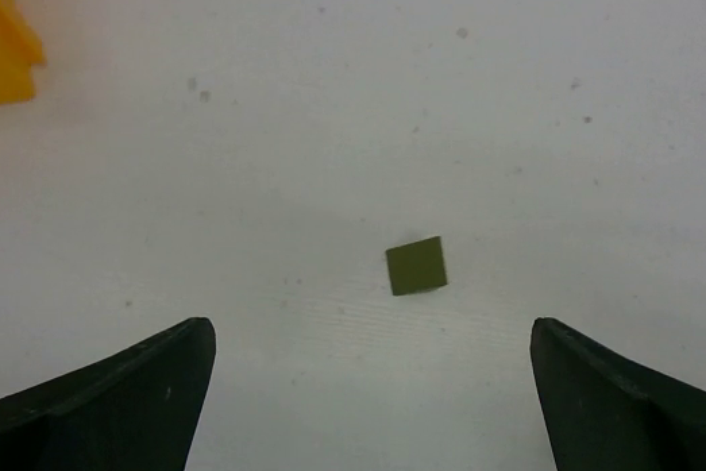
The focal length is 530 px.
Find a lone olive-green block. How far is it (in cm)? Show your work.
Position in the image: (416, 266)
Opposite edges: (412, 242), (422, 292)
Size in the image = √((422 - 412)² + (292 - 242)²) = 51 px
Real size ≈ 3.1 cm
Depth = focal length · real size / size in the image = 530 · 3.1 / 51 = 32.2 cm
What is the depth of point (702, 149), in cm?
39.4
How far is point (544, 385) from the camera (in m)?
0.14
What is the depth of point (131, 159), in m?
0.30
